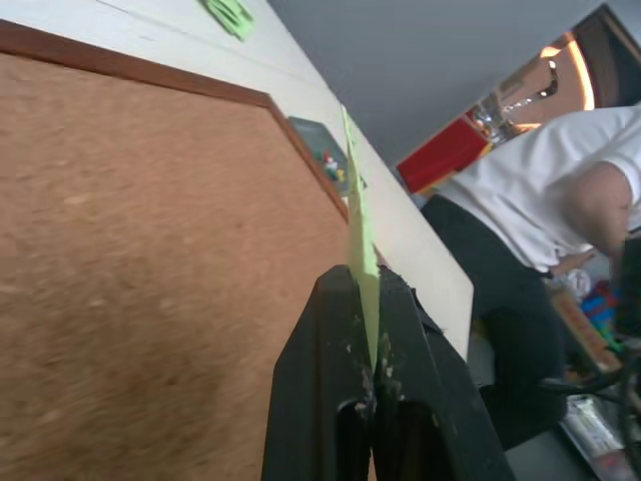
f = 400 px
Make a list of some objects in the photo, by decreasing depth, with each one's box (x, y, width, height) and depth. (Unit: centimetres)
gray tray: [288, 116, 61, 81]; 42.4 cm
cork board: [0, 54, 348, 427]; 16.3 cm

